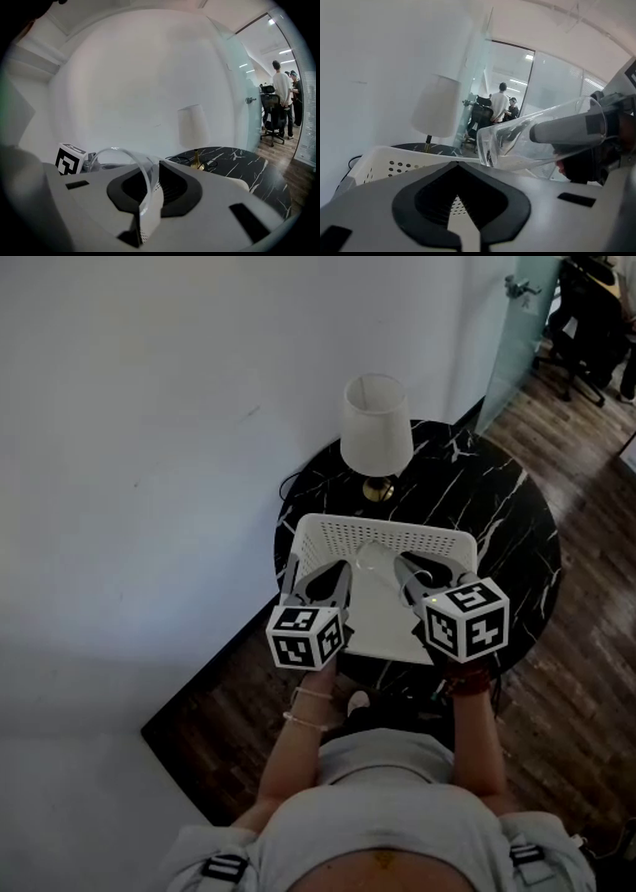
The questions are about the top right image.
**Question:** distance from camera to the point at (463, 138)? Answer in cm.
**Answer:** About 243.0 centimeters

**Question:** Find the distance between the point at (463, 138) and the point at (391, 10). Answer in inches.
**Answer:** About 92.1 inches

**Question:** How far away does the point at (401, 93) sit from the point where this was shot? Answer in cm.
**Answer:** About 42.9 centimeters

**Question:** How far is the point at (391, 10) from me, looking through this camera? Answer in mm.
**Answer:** About 192 millimeters

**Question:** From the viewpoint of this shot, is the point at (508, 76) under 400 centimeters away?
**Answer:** Yes

